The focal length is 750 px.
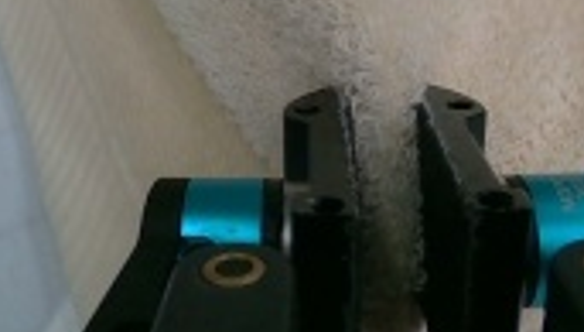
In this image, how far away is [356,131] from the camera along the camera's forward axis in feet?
0.373

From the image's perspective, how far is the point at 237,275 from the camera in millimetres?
73

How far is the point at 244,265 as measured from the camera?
0.240 ft

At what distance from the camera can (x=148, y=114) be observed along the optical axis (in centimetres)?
12.8

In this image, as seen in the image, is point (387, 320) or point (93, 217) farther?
point (93, 217)

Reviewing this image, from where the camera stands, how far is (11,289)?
126 mm

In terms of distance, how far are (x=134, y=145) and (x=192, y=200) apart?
47 mm

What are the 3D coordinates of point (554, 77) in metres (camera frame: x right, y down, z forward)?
(0.051, -0.017, 0.142)

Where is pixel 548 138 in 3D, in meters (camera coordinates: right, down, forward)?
(0.046, -0.005, 0.132)

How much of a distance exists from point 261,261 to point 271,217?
13 millimetres

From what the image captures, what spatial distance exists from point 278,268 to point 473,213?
0.074ft

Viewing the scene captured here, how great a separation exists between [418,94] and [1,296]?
3.00 inches

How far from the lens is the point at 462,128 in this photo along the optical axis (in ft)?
0.310

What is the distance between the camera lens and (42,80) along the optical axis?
0.468 feet

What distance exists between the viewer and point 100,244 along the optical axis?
0.129 meters

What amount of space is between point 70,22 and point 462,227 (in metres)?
0.098

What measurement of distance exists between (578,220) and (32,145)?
3.83 inches

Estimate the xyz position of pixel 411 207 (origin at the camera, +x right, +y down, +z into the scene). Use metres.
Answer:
(0.017, 0.006, 0.105)

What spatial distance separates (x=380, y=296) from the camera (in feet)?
0.335
